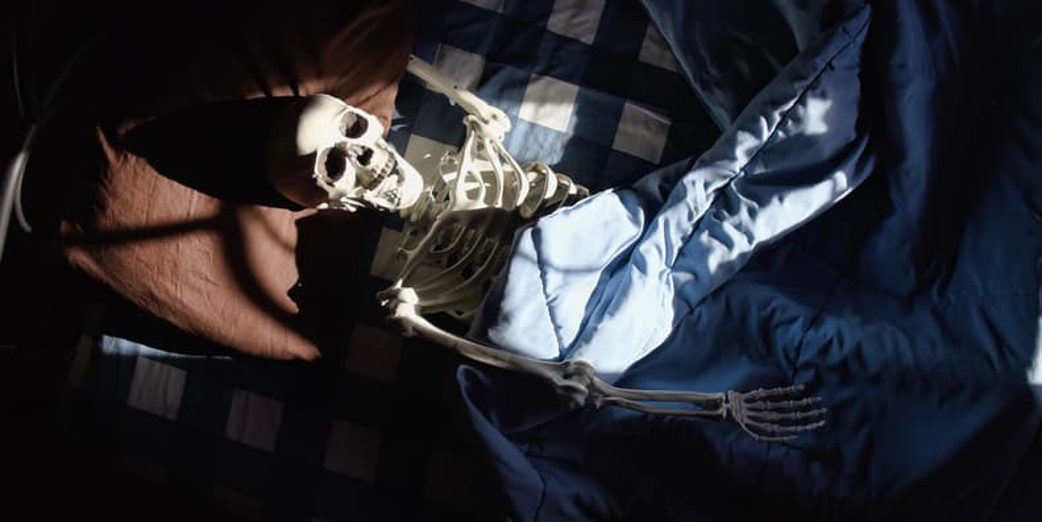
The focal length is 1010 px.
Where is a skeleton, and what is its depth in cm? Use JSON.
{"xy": [482, 243], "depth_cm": 145.5}
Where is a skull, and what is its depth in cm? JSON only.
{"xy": [340, 158], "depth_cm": 123.7}
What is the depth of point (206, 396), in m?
1.670
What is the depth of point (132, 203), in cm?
137.2
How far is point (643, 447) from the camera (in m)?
1.440
